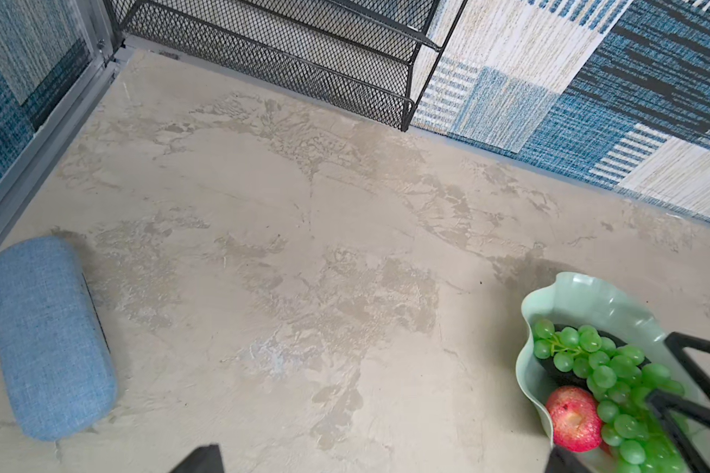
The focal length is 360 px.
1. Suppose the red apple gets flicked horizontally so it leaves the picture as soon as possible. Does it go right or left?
right
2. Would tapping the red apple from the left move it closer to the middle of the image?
no
